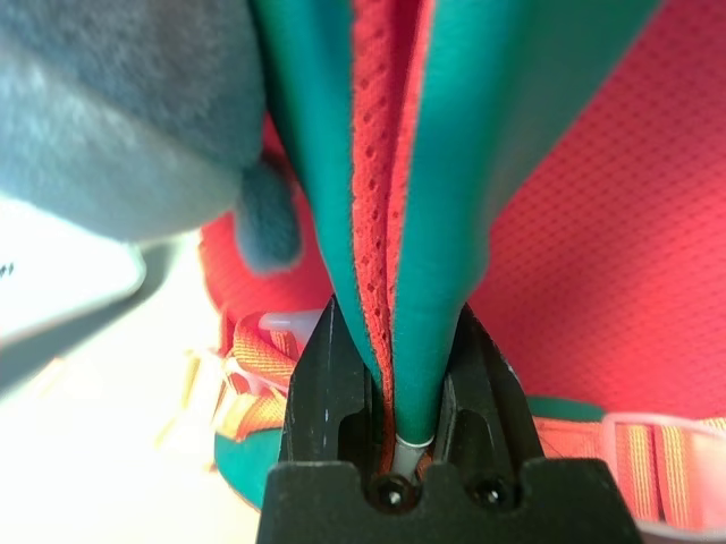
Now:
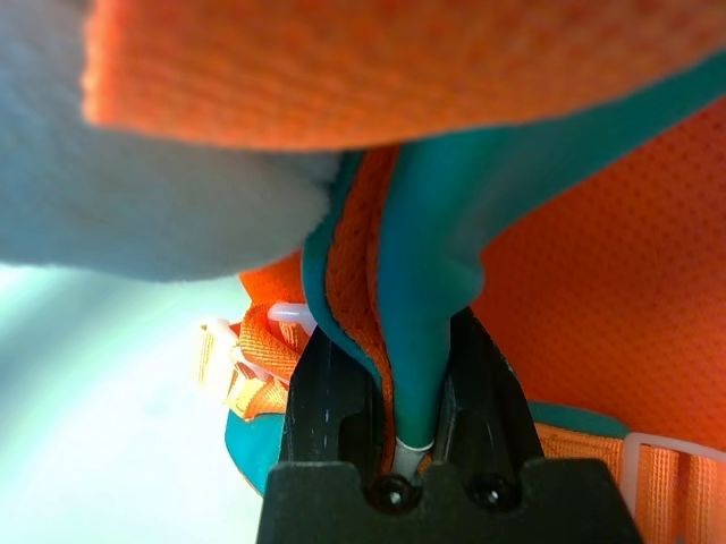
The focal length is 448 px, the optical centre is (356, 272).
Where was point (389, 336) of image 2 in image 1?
moved
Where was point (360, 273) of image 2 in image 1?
moved
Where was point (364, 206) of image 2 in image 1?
moved
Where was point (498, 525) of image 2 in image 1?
on the gripper
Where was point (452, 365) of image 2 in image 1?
on the gripper
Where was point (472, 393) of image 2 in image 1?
on the gripper
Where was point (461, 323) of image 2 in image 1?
on the gripper
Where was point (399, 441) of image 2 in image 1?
moved
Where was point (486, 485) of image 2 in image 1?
on the gripper
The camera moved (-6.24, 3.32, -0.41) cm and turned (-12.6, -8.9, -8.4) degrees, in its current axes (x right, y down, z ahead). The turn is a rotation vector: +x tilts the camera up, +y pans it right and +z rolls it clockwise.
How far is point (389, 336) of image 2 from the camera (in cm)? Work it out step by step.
Same point in image 1: it moved, so can't triangulate
Estimated depth ≈ 7.8 cm
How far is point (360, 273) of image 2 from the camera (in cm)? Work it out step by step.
Same point in image 1: it moved, so can't triangulate
Estimated depth ≈ 7.3 cm
